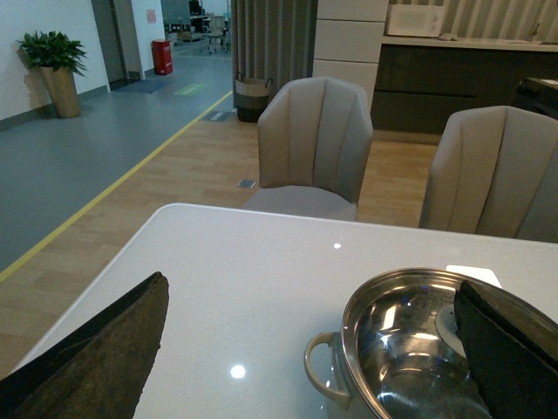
In this camera frame, is the pot at (399, 366) above or below where the gripper is pointing, i.e. should it move up or down? -> down
left or right to line up w/ the pot at (399, 366)? -> right
With 400 millimetres more along my pointing direction, would I still be short of the pot at (399, 366)? -> no
